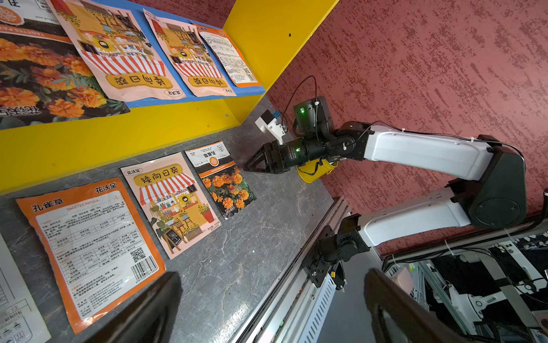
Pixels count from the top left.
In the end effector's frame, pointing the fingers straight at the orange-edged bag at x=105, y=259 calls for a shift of 233 mm left and 138 mm down.
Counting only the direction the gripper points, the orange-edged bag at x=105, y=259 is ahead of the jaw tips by 126 mm.
